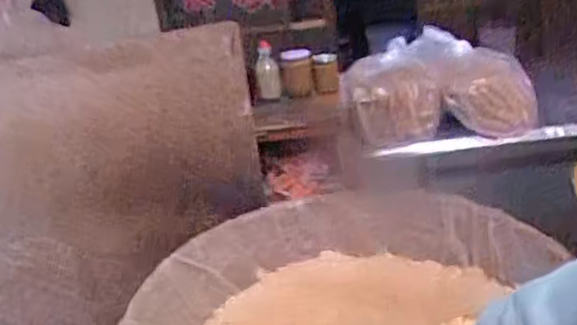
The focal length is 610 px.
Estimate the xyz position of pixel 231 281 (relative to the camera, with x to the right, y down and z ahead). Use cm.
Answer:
(-12.5, 26.3, 133.9)

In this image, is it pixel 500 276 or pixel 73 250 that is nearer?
pixel 500 276

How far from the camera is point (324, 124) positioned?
1338 millimetres

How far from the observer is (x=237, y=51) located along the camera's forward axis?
1.322 metres

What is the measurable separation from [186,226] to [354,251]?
16.39 inches

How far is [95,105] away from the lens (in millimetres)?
1390

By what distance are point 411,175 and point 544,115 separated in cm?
31.1

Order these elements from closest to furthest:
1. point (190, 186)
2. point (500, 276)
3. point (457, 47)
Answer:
point (500, 276) < point (457, 47) < point (190, 186)

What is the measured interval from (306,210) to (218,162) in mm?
229

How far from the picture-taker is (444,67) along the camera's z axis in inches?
47.95

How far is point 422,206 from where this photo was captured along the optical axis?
1.280 meters

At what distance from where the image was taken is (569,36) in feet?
4.046

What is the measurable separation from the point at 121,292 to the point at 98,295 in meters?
0.058

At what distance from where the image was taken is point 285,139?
1369 millimetres

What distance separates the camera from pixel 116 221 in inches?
56.43

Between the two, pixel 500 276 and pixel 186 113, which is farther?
pixel 186 113

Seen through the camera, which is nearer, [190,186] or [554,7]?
[554,7]

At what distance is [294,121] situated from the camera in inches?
52.78

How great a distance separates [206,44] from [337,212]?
45.6 centimetres

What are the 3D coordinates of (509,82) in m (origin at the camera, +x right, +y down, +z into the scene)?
(0.431, -0.156, 1.186)

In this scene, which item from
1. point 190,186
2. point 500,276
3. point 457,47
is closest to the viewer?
point 500,276

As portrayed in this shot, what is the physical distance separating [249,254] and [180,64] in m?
0.439

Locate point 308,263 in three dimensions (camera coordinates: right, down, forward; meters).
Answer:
(0.043, 0.218, 1.309)
